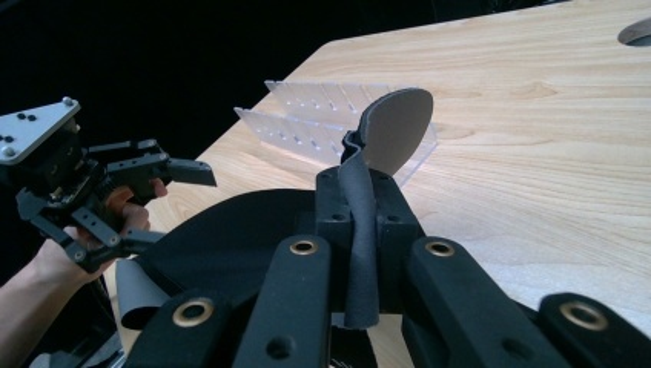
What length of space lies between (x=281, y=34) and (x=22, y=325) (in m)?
1.14

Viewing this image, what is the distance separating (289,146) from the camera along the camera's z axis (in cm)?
45.1

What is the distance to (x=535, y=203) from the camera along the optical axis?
0.23 meters

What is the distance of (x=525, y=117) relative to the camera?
0.968 feet

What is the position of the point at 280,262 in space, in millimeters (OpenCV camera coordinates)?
(-9, 16, 69)

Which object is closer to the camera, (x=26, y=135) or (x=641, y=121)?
(x=26, y=135)

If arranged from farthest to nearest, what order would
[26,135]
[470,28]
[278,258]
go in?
[470,28] → [26,135] → [278,258]

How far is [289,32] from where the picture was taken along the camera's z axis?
1.24 m

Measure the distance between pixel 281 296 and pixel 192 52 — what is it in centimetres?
116.9

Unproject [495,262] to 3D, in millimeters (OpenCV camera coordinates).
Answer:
(112, 52, 218)

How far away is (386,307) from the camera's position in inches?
3.36

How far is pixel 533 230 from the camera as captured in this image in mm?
221

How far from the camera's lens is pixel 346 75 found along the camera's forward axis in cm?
54.7

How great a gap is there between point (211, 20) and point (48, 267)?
993mm

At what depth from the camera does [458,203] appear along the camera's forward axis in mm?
266

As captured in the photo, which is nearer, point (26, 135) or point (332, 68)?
point (26, 135)

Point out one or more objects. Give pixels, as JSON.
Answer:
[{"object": "fabric", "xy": [231, 236]}, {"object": "rack", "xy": [307, 115]}]

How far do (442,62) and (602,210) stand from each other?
28.4 centimetres
